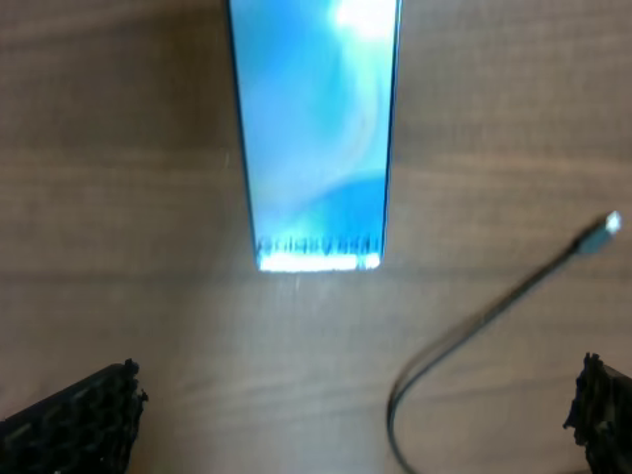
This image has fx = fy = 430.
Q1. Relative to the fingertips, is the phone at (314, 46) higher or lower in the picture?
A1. higher

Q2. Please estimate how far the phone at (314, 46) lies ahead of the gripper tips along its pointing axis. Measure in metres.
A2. 0.138 m

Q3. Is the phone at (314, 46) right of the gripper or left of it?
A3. left

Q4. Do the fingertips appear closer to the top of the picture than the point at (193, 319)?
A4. no

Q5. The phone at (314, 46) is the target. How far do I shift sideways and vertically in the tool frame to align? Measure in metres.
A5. left 0.013 m / up 0.065 m

